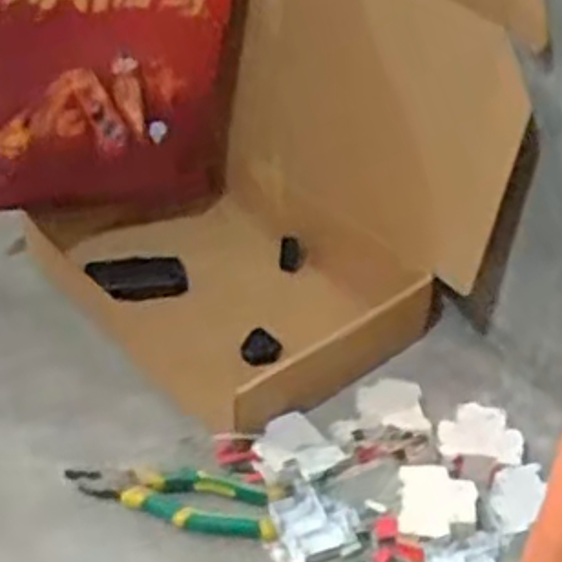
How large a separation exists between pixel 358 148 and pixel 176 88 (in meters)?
0.208

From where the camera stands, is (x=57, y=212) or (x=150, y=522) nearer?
(x=150, y=522)

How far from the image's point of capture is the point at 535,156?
0.953m

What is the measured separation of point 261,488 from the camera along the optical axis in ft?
3.126

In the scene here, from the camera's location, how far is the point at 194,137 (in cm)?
120.3

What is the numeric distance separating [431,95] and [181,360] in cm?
39.5

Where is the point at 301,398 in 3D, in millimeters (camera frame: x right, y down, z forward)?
(20, 113, 1010)

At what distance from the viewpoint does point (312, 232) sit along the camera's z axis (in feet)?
3.991

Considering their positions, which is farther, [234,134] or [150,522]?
[234,134]

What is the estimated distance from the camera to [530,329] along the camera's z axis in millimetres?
1022

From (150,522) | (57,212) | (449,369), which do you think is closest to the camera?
(150,522)

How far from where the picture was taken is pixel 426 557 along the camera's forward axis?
914 mm

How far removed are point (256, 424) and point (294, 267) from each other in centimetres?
26.9

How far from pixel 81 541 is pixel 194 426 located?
7.11 inches

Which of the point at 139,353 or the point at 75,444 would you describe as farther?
the point at 139,353

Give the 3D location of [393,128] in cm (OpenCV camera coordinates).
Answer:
(12.2, -16.5, 117.3)

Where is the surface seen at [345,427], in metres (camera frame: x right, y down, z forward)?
(0.063, 0.142, 1.016)

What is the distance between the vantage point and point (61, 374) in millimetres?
1055

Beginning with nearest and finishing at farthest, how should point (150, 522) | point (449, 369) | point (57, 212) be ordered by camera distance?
point (150, 522)
point (449, 369)
point (57, 212)

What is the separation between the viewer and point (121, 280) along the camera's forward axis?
3.857 ft

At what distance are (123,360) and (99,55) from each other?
0.312 meters

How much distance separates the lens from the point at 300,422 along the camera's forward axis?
3.274 feet

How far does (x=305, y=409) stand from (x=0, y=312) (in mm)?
350
